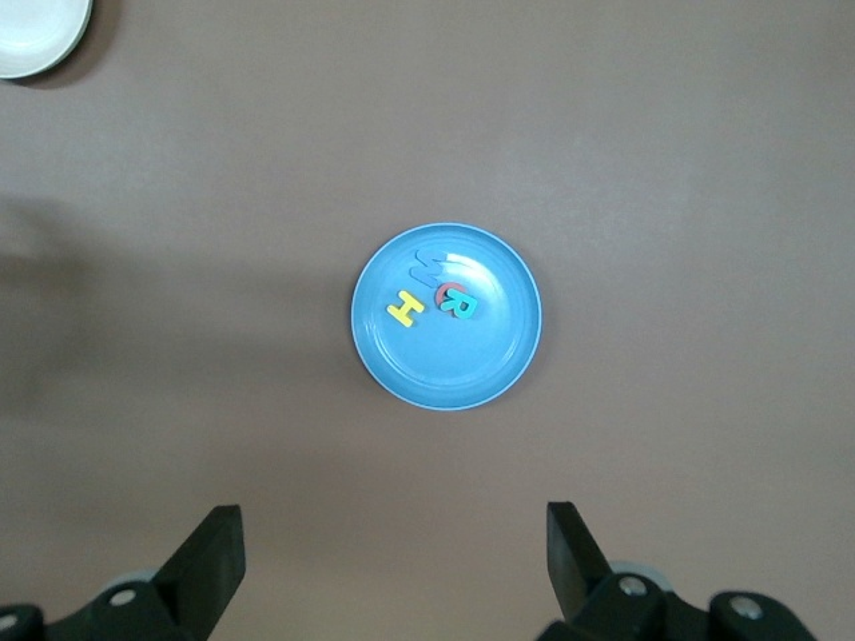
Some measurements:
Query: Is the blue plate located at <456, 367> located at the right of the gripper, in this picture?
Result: yes
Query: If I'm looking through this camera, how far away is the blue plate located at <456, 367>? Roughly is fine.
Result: 0.56 m
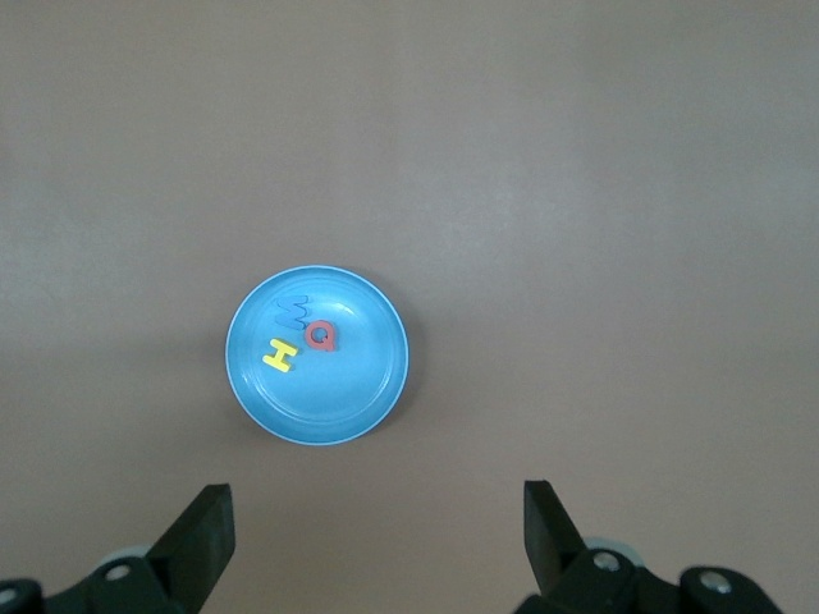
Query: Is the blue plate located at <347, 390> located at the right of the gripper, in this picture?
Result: no
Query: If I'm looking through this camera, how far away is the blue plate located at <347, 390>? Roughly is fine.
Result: 0.55 m
